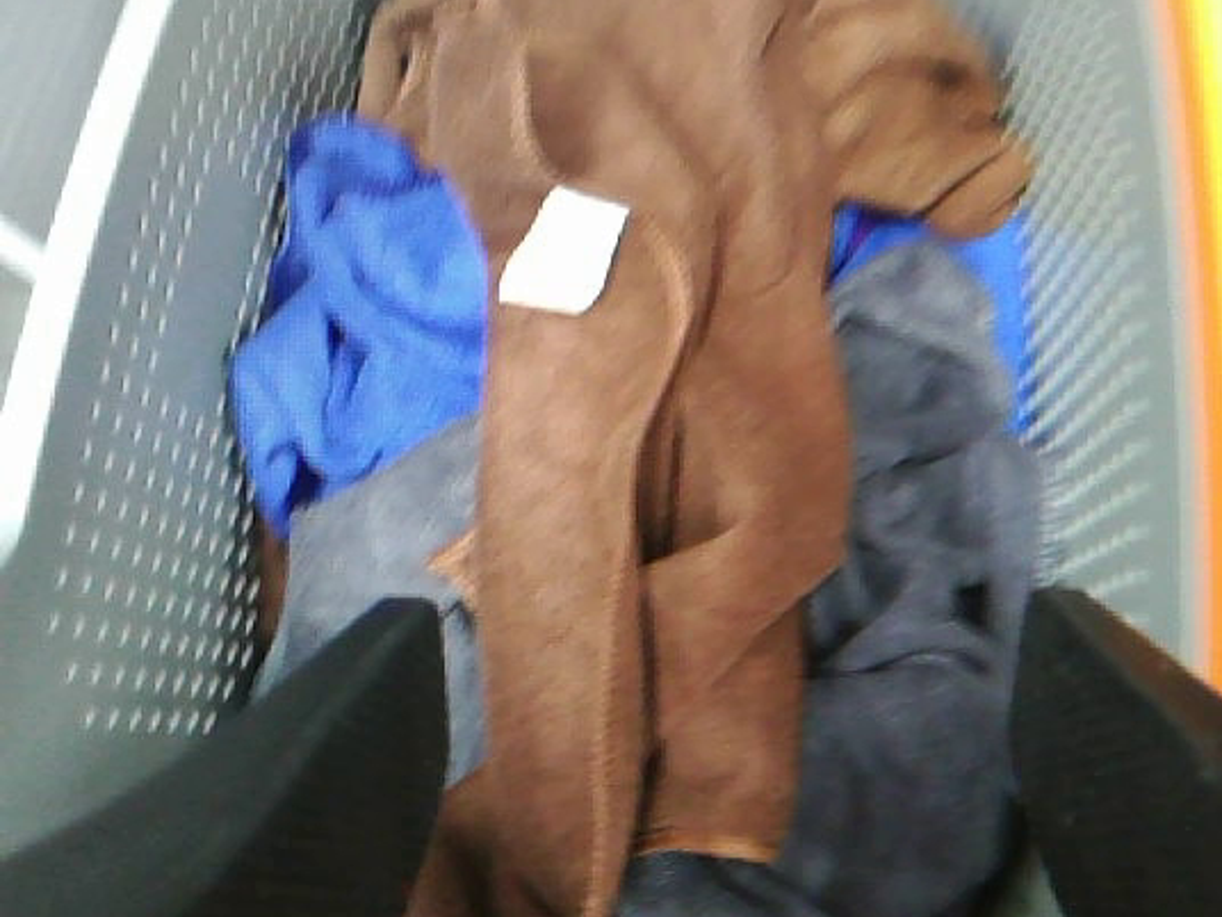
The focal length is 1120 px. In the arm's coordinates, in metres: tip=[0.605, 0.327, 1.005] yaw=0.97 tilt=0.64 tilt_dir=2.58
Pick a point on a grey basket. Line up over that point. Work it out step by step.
Grey basket: pixel (185, 17)
Going straight down, the gripper lands at: (726, 688)
Gap right in the image ≈ -0.149 m
Gap up in the image ≈ 0.173 m
Image right, in the arm's axes = (cos(yaw), sin(yaw)) = (cos(0.97), sin(0.97)) = (0.565, 0.825)
Image up, in the arm's axes = (-sin(yaw), cos(yaw)) = (-0.825, 0.565)
Move = gap right · image right + gap up · image up = -0.149 · (0.565, 0.825) + 0.173 · (-0.825, 0.565) = (-0.227, -0.025) m
Goal = tip + move = (0.605, 0.327) + (-0.227, -0.025) = (0.378, 0.302) m
Length of the move = √((-0.227)² + (-0.025)²) = 0.228 m
Lined up to begin with (within 0.02 m)? 0.228 ≥ 0.02, so no
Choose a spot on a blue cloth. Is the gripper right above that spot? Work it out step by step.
Blue cloth: pixel (368, 359)
Going straight down, the gripper lands at: (726, 688)
Gap right in the image ≈ -0.110 m
Gap up in the image ≈ 0.095 m
Image right, in the arm's axes = (cos(yaw), sin(yaw)) = (cos(0.97), sin(0.97)) = (0.565, 0.825)
Image up, in the arm's axes = (-sin(yaw), cos(yaw)) = (-0.825, 0.565)
Move = gap right · image right + gap up · image up = -0.110 · (0.565, 0.825) + 0.095 · (-0.825, 0.565) = (-0.141, -0.037) m
Goal = tip + move = (0.605, 0.327) + (-0.141, -0.037) = (0.464, 0.290) m
Length of the move = √((-0.141)² + (-0.037)²) = 0.146 m
Lined up (within 0.02 m)? 0.146 ≥ 0.02, so no
